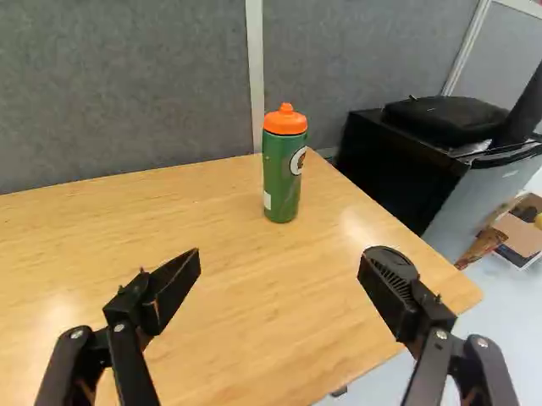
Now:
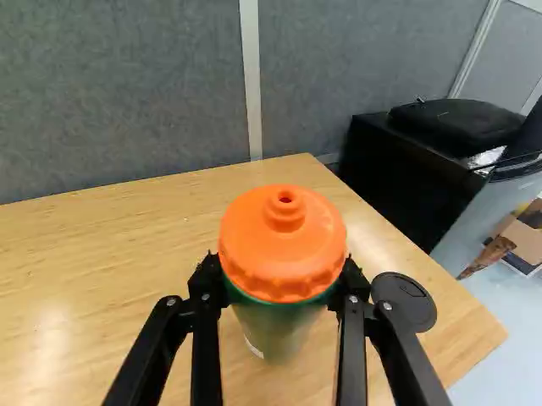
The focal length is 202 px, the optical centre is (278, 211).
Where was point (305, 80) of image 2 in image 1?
[305, 78]
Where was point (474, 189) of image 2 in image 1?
[459, 175]
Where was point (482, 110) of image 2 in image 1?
[470, 105]
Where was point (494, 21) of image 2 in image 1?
[484, 22]
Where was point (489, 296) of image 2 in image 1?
[483, 287]
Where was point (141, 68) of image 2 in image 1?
[155, 65]
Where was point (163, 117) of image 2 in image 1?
[175, 112]
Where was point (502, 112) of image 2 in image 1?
[487, 106]
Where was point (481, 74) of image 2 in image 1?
[472, 73]
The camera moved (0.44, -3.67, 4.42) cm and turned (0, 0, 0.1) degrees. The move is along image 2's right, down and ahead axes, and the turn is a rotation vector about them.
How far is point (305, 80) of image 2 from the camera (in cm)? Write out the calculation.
Same point in image 1: (305, 78)
Lens distortion: small
Corrected for the turn = (305, 78) rotated by (0, 0, -0.1) degrees = (305, 78)
Parallax in y = 78 - 80 = -2 px, too small to triangulate
Depth ≈ 58.0 cm
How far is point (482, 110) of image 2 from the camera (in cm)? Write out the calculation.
Same point in image 1: (470, 105)
Lens distortion: too large to triangulate
Depth ≈ 56.5 cm
